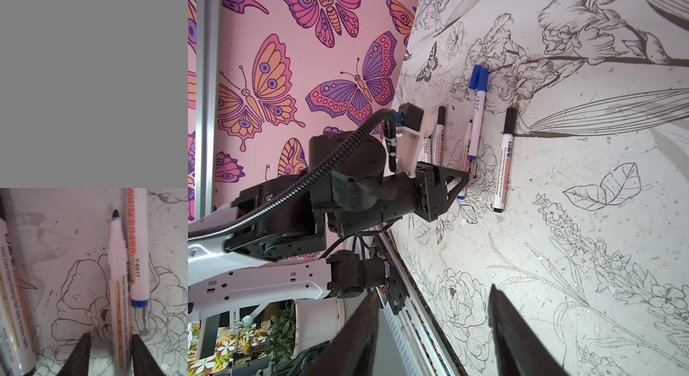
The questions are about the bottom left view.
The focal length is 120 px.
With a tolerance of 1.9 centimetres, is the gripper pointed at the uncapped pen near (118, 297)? no
